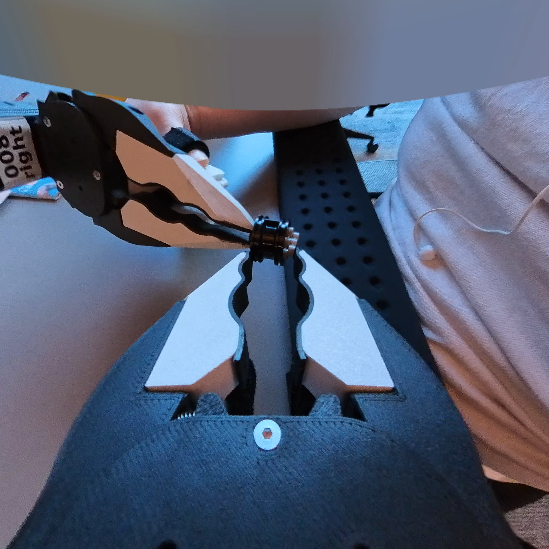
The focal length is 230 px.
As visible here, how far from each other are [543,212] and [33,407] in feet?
1.164

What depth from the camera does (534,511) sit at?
651mm

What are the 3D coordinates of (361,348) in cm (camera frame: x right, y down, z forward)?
(2.8, 2.4, 7.4)

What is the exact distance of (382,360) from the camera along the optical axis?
0.229 ft

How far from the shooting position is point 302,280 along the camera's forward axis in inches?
4.18

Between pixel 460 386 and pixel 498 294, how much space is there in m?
0.076

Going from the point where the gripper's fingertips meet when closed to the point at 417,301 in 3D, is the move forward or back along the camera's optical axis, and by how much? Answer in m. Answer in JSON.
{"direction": "forward", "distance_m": 0.034}

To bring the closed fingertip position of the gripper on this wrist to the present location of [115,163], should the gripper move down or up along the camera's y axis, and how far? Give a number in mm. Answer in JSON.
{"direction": "up", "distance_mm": 62}

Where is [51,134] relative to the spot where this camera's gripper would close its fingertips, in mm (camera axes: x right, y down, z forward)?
(-148, -79, 0)

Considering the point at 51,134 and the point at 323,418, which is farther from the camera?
the point at 51,134

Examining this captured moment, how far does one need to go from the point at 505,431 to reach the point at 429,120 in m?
0.247

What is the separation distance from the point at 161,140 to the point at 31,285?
22.2cm

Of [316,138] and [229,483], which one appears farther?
[316,138]

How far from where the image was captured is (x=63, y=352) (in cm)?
19.5

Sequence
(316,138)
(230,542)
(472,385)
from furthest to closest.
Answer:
(316,138) → (472,385) → (230,542)

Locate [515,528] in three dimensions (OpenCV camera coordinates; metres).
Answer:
(0.662, 0.696, 0.631)

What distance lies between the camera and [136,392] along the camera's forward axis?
62 millimetres

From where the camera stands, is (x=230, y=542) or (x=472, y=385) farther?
(x=472, y=385)

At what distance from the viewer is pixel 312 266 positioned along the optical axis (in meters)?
0.116

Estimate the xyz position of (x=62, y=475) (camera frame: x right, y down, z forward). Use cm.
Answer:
(-4.4, 4.2, 4.8)

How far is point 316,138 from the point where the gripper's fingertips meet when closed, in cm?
23.3

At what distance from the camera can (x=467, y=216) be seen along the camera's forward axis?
161 mm

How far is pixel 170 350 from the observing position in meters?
0.074

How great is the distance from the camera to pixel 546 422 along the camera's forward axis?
0.144 metres

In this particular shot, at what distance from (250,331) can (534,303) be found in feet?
0.597

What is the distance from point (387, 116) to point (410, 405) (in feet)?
7.154

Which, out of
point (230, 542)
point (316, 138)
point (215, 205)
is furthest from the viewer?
point (316, 138)
